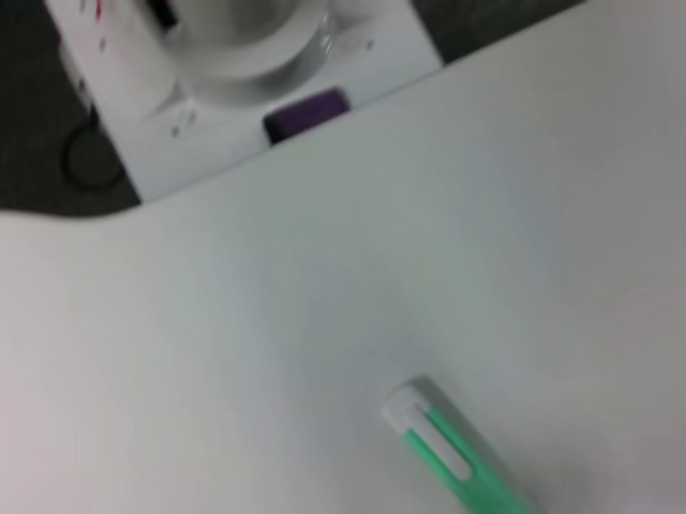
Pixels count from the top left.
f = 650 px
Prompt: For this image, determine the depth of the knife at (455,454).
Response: around 22.4cm

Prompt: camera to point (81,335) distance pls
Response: around 23.7cm

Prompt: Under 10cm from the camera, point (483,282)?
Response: no

